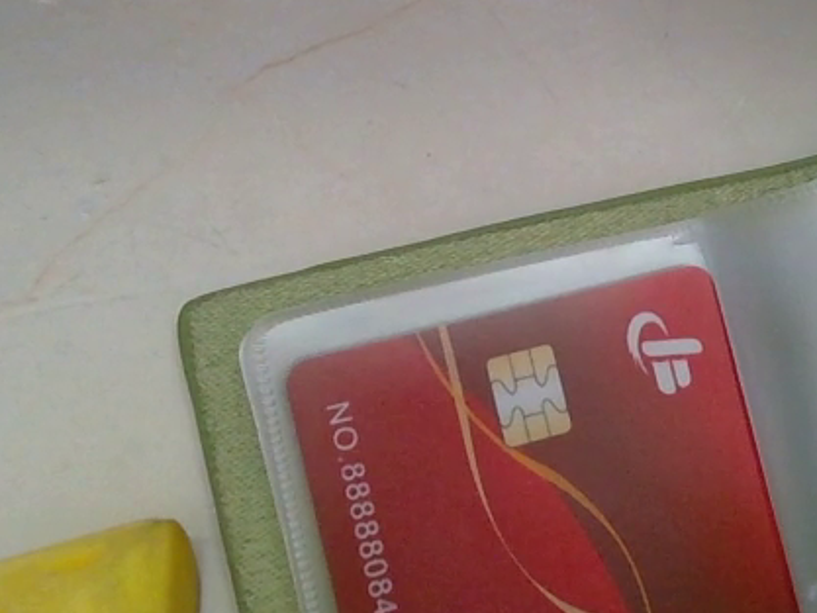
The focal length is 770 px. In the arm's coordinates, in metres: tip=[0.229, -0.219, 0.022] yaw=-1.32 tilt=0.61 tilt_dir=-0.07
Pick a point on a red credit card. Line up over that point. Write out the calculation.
Red credit card: pixel (551, 586)
Spot straight below the gripper: (523, 557)
Gap right in the picture: about 0.003 m
Gap up in the picture: about -0.004 m
Picture right, in the arm's axes = (cos(yaw), sin(yaw)) = (cos(-1.32), sin(-1.32)) = (0.248, -0.969)
Picture up, in the arm's axes = (-sin(yaw), cos(yaw)) = (0.969, 0.248)
Move = gap right * picture right + gap up * picture up = 0.003 * (0.248, -0.969) + (-0.004) * (0.969, 0.248) = (-0.003, -0.004) m
Goal = tip + move = (0.229, -0.219) + (-0.003, -0.004) = (0.226, -0.223) m
Length of the move = sqrt((-0.003)^2 + (-0.004)^2) = 0.005 m
Lined up before moving (within 0.02 m)? 0.005 < 0.02, so yes
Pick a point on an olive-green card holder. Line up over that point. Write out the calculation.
Olive-green card holder: pixel (232, 449)
Spot straight below the gripper: (523, 557)
Gap right in the picture: about -0.036 m
Gap up in the picture: about 0.013 m
Picture right, in the arm's axes = (cos(yaw), sin(yaw)) = (cos(-1.32), sin(-1.32)) = (0.248, -0.969)
Picture up, in the arm's axes = (-sin(yaw), cos(yaw)) = (0.969, 0.248)
Move = gap right * picture right + gap up * picture up = -0.036 * (0.248, -0.969) + 0.013 * (0.969, 0.248) = (0.004, 0.038) m
Goal = tip + move = (0.229, -0.219) + (0.004, 0.038) = (0.233, -0.181) m
Length of the move = sqrt(0.004^2 + 0.038^2) = 0.038 m
Lined up before moving (within 0.02 m)? 0.038 >= 0.02, so no
